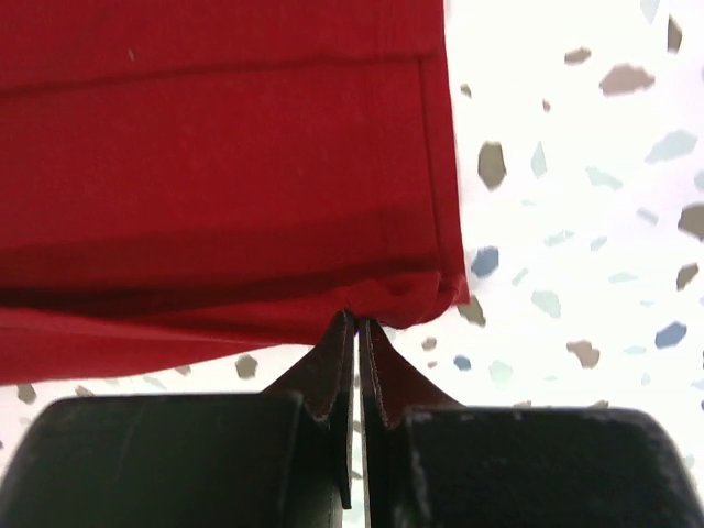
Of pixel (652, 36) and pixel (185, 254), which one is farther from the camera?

pixel (185, 254)

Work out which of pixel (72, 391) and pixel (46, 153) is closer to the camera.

pixel (46, 153)

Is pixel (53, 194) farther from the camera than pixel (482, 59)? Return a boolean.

true

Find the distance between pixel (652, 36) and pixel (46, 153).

27.1cm

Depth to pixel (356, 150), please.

19.1cm

